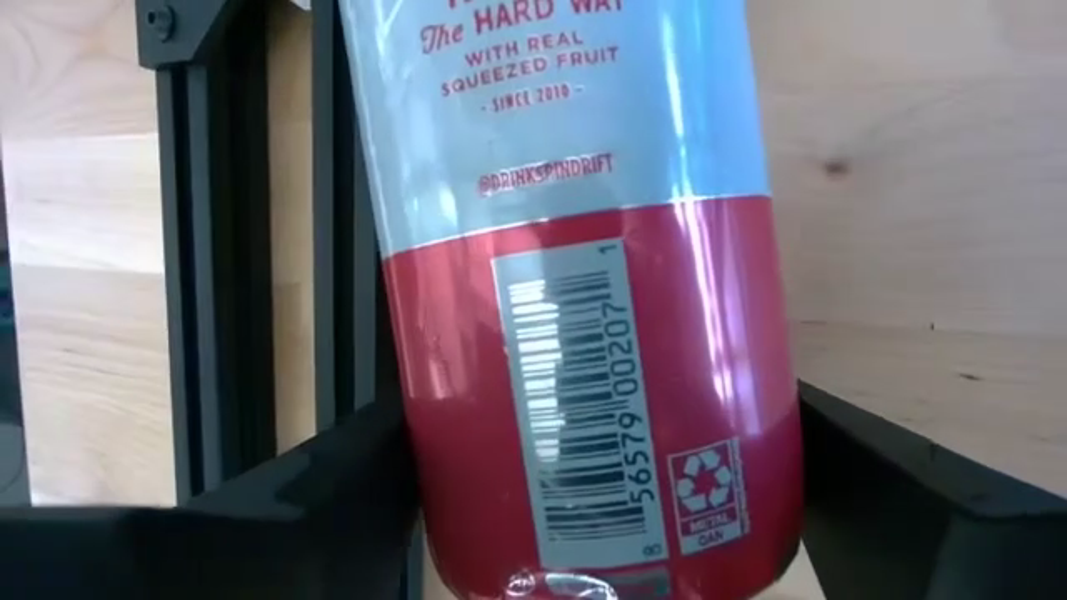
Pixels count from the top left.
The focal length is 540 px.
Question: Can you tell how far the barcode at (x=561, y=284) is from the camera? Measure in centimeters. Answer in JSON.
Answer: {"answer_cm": 6.7}

